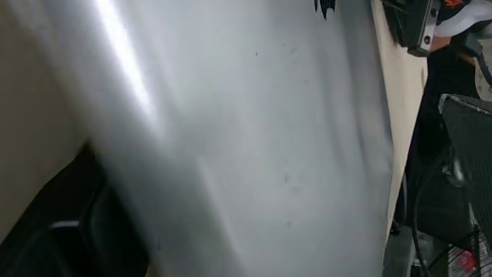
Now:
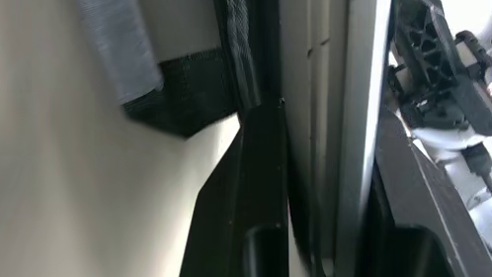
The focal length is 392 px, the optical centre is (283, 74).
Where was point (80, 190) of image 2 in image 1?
[359, 124]
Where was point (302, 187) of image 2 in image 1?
on the gripper
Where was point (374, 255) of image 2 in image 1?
on the gripper
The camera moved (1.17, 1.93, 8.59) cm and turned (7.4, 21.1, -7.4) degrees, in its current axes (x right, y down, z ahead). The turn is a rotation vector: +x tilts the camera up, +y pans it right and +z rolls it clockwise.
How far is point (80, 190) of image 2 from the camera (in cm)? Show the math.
Same point in image 1: (359, 124)
Lens distortion: small
With the camera's turn undone = (359, 124) rotated by (-7.4, -21.1, 7.4) degrees = (203, 177)
Disparity in x = 203 − 80 = 123 px
Pixels from centre = 203 − 283 = -80 px
Depth = (focal length × move right − pixels from centre × move ahead) / disparity = (392 × 1.17 − (-80) × 8.59) / 123 = (458.64 − (-687.2)) / 123 = 1145.84 / 123 = 9.3 cm
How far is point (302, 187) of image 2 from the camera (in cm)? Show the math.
Same point in image 1: it moves with the camera, so can't triangulate
Estimated depth ≈ 6.7 cm
